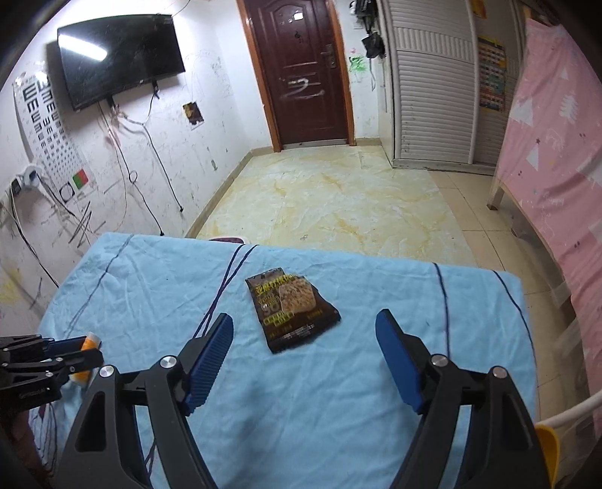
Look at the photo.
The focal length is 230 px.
- depth to the dark snack wrapper @ <291, 309> (inches): 5.5
- width across the dark snack wrapper @ <291, 309> (inches): 1.6
- the blue sheet @ <314, 415> depth (from camera) (inches): 4.1
